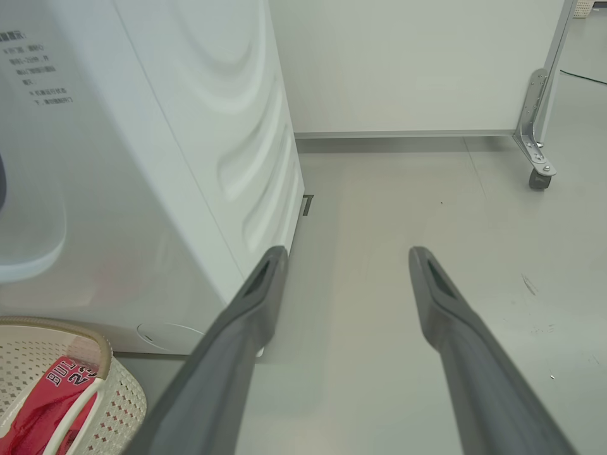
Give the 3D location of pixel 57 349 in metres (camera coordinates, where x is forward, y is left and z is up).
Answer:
(0.489, 0.381, -0.188)

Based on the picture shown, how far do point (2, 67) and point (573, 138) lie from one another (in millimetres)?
1213

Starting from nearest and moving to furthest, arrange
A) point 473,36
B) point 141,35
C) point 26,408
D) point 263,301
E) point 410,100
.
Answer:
point 263,301 < point 141,35 < point 26,408 < point 473,36 < point 410,100

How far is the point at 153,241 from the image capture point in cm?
31.1

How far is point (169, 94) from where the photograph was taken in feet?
0.93

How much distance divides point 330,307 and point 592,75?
151.5 cm

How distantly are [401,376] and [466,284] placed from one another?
229mm

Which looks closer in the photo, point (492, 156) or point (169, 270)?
point (169, 270)

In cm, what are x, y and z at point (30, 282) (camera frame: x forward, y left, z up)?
(39.1, 33.1, -6.8)

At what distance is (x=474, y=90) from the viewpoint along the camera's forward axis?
0.75 meters

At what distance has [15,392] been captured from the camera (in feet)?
1.68

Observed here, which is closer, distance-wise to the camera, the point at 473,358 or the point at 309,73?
the point at 473,358

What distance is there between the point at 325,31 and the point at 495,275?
64.8 cm

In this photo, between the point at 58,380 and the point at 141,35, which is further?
the point at 58,380

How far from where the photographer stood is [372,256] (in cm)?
65.3

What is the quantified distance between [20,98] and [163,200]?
0.358ft

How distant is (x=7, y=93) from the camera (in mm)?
242

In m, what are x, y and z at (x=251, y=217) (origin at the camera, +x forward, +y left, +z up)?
(0.464, 0.077, 0.016)

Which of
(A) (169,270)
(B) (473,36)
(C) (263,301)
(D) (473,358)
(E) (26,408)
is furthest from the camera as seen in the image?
(B) (473,36)

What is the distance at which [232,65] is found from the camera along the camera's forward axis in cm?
42.1

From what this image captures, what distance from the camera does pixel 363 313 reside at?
0.55 metres

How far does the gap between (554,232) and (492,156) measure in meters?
0.32

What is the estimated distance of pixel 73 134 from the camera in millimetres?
237
